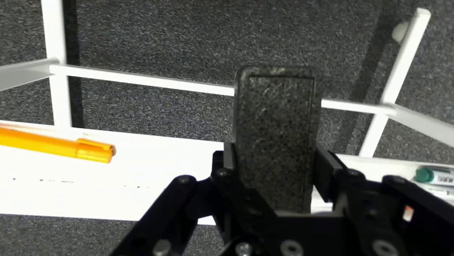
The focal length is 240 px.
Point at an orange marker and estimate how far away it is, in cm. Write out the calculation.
Position in the image: (53, 143)
Edges: (55, 155), (58, 137)
Apparent size = sqrt((58 - 55)**2 + (155 - 137)**2) = 18 px
Actual size ~ 1.7 cm
Distance from the camera = focal length * actual size / apparent size = 240 * 1.7 / 18 = 22.7 cm
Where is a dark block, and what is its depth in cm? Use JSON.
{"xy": [277, 114], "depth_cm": 14.8}
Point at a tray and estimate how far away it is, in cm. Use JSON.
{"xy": [142, 160], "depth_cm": 25.6}
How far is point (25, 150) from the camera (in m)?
0.24
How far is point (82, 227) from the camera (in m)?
1.23
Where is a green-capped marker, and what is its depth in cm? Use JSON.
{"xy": [435, 176], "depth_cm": 27.6}
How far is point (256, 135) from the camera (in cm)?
15.1
